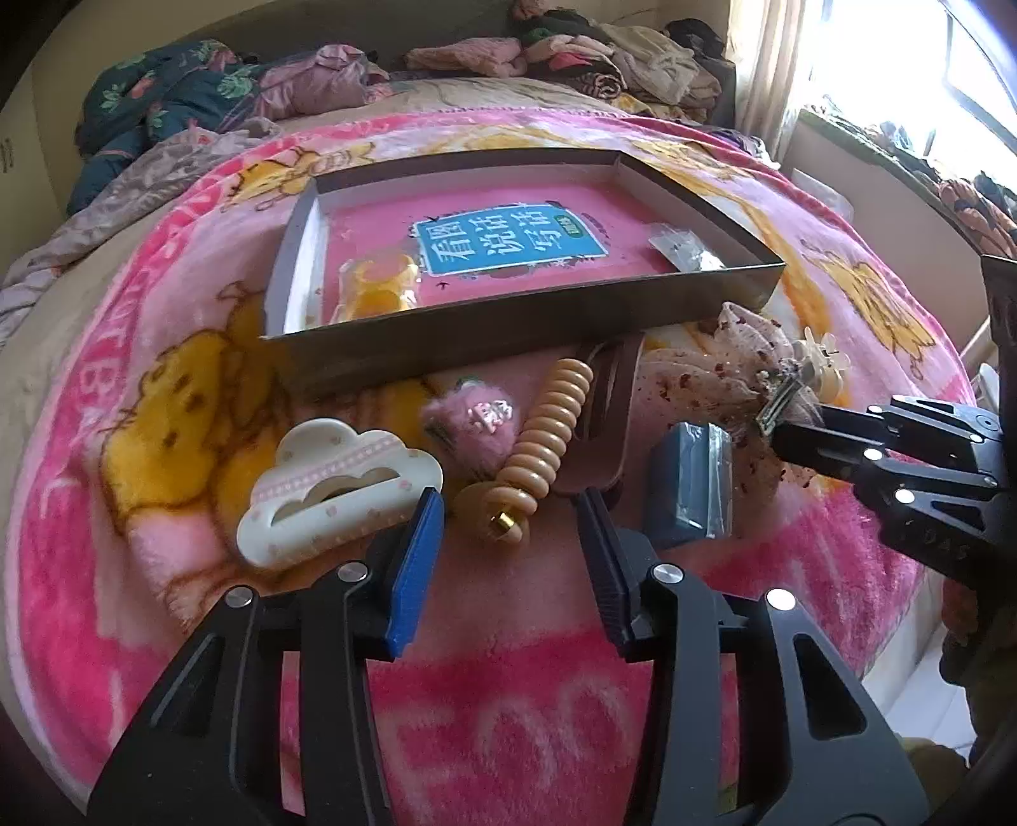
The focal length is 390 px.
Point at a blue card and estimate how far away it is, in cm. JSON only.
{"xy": [524, 233], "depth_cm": 25.6}
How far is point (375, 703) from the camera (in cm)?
9.7
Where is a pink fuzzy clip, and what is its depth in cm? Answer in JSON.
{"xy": [475, 422], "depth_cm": 13.1}
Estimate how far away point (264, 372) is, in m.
0.17
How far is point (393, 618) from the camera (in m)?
0.07
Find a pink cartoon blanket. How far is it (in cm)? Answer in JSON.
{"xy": [510, 715], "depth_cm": 10.1}
